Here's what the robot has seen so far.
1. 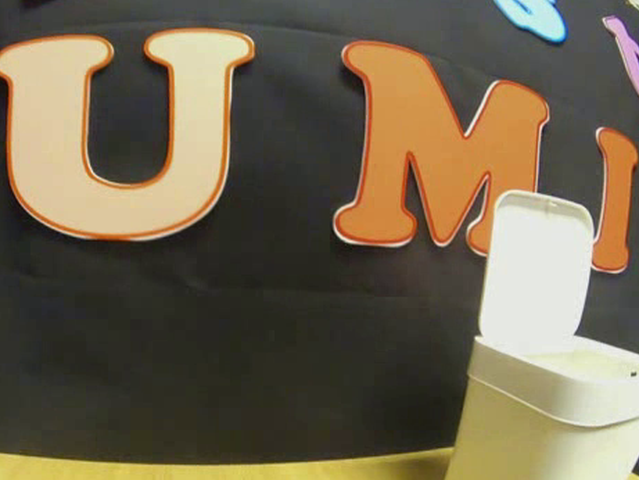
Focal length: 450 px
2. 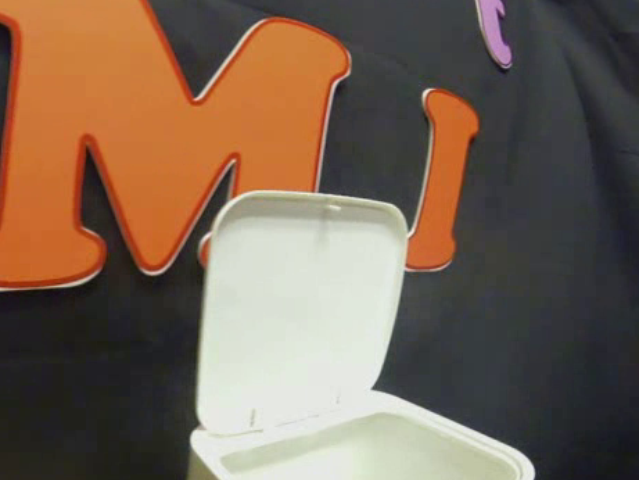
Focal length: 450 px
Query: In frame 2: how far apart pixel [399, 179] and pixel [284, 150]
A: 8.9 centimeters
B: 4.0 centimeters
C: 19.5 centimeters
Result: C
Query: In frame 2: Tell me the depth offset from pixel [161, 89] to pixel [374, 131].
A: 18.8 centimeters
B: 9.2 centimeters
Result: A
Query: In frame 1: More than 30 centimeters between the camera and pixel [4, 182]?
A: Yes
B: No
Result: A
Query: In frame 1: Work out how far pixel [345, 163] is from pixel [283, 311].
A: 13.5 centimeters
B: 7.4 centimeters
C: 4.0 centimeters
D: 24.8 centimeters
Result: D
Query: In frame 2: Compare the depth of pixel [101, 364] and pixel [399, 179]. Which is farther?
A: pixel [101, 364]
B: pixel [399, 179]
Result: B
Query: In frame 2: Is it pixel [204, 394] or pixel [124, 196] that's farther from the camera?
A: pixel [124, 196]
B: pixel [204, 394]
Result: A
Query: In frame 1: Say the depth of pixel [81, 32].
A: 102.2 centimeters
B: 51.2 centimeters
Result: B
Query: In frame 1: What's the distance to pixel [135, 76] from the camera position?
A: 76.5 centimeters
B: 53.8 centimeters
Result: B
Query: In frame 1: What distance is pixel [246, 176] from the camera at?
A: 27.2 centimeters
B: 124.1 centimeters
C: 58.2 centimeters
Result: C
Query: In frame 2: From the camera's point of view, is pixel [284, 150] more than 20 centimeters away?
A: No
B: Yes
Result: B
